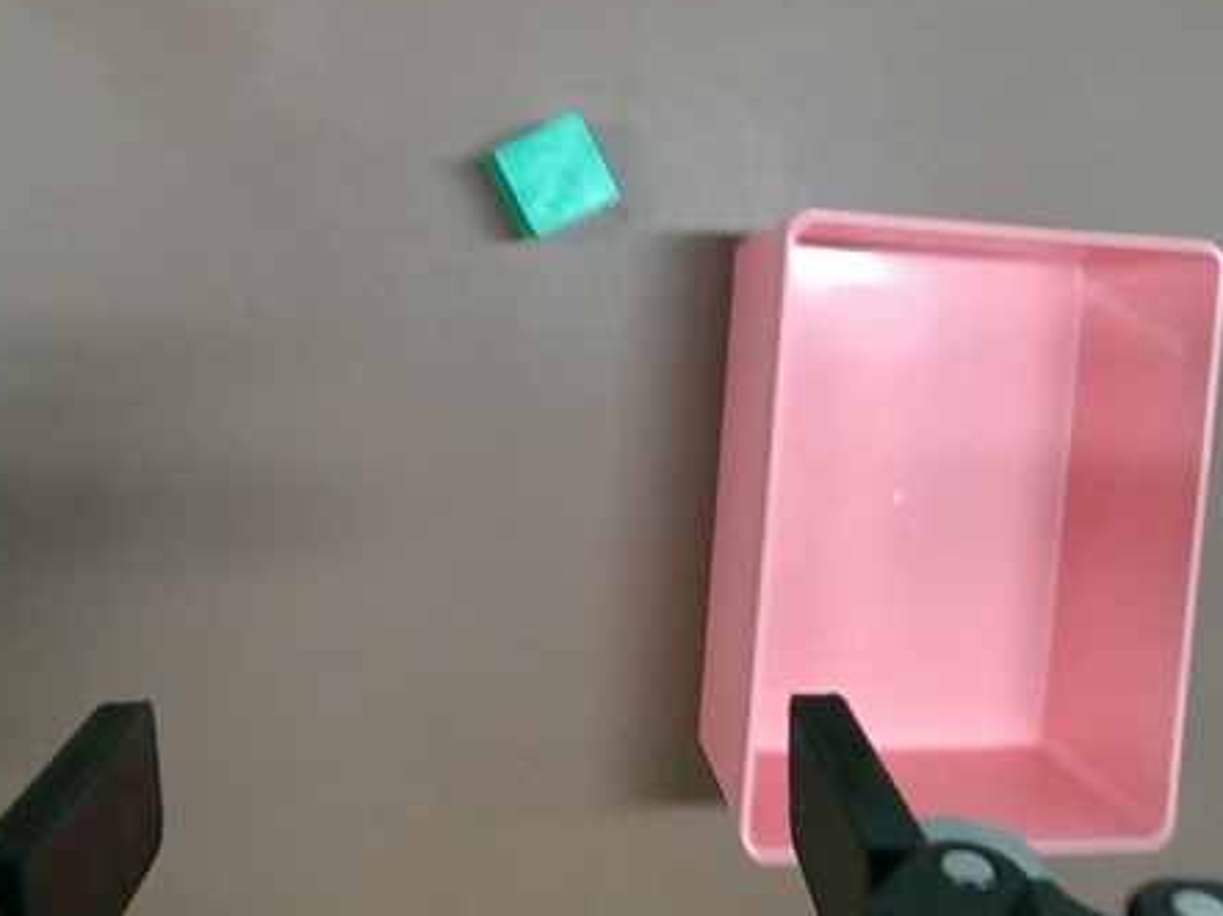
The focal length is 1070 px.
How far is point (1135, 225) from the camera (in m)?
0.65
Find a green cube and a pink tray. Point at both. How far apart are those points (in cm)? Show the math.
Green cube: at (554, 181), depth ≈ 53.7 cm
Pink tray: at (972, 408), depth ≈ 63.5 cm
Offset across the image ≈ 27.7 cm
Depth offset = 63.5 − 53.7 = 9.8 cm
Total distance = √(offset across the image² + depth offset²) = √(27.7² + 9.8²) = 29.4 cm
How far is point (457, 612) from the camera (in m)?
0.59
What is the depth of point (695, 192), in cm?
59.9
